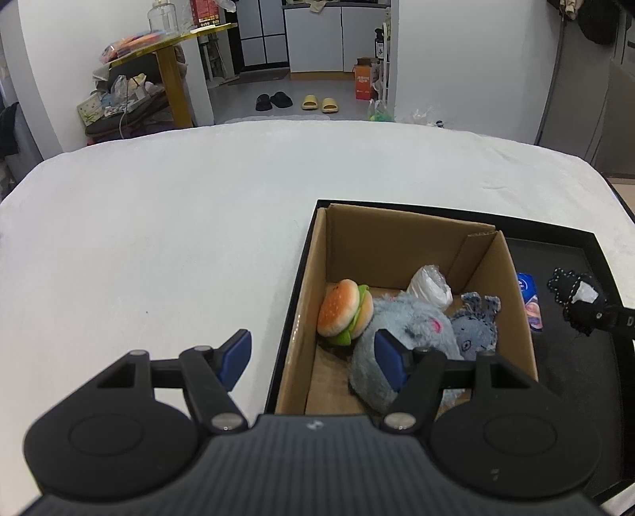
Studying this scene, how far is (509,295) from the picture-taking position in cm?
17.9

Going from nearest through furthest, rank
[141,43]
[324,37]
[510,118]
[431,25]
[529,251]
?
[529,251]
[141,43]
[431,25]
[510,118]
[324,37]

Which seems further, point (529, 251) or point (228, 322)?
point (529, 251)

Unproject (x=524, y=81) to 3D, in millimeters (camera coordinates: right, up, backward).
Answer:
(1128, 979, -1040)

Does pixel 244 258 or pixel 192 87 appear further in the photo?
pixel 192 87

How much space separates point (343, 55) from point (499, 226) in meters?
2.503

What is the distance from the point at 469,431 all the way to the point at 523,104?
72.03 inches

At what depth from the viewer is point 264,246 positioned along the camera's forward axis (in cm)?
35.1

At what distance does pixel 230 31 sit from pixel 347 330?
334.2 cm

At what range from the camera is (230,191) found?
0.433 m

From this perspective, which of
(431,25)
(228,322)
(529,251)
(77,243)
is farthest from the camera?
(431,25)

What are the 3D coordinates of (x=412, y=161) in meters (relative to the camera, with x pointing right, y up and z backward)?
(0.172, 0.178, -0.469)

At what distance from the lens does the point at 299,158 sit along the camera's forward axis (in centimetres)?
48.9

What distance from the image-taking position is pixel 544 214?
371 millimetres

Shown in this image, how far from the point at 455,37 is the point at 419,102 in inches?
16.84

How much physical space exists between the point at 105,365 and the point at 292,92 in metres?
2.322

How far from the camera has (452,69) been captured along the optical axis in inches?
44.09

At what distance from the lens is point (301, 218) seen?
0.380m

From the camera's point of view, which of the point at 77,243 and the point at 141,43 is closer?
the point at 77,243

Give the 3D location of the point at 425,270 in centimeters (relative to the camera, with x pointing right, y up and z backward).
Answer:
(9.6, -0.5, -24.1)

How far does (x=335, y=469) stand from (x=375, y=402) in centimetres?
14.8

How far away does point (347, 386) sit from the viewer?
0.731 feet

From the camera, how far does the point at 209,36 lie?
2181 mm
